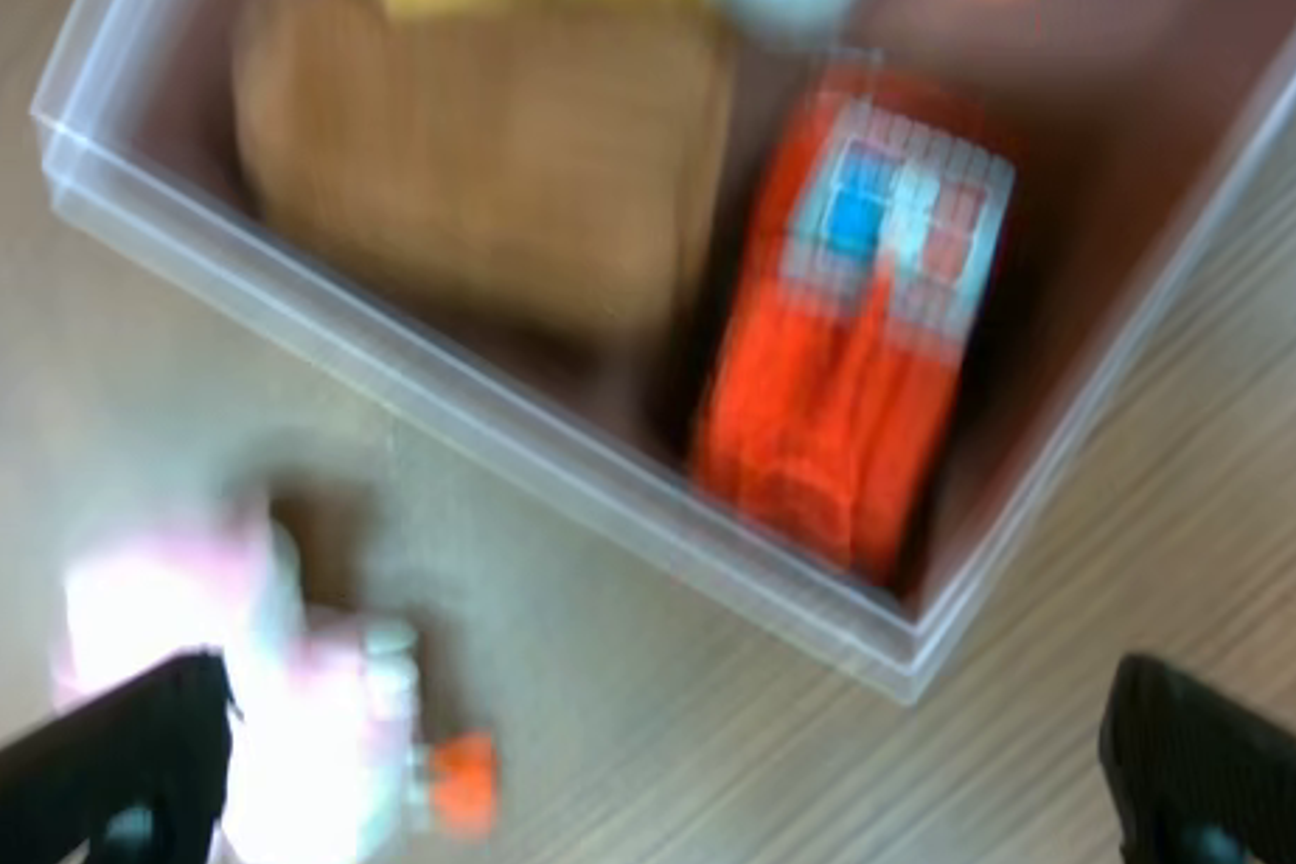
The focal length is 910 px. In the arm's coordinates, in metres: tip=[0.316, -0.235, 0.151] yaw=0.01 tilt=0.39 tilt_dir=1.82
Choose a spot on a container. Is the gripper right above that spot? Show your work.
Container: at (1140, 65)
Going straight down, the gripper lands at: (726, 450)
Gap right in the picture ≈ 0.108 m
Gap up in the picture ≈ 0.105 m
Picture right, in the arm's axes = (cos(yaw), sin(yaw)) = (cos(0.01), sin(0.01)) = (1.000, 0.010)
Picture up, in the arm's axes = (-sin(yaw), cos(yaw)) = (-0.010, 1.000)
Move = gap right × picture right + gap up × picture up = 0.108 × (1.000, 0.010) + 0.105 × (-0.010, 1.000) = (0.107, 0.106) m
New position = tip + move = (0.316, -0.235) + (0.107, 0.106) = (0.423, -0.129) m
Length of the move = √(0.107² + 0.106²) = 0.151 m
Lined up (within 0.02 m)? 0.151 ≥ 0.02, so no
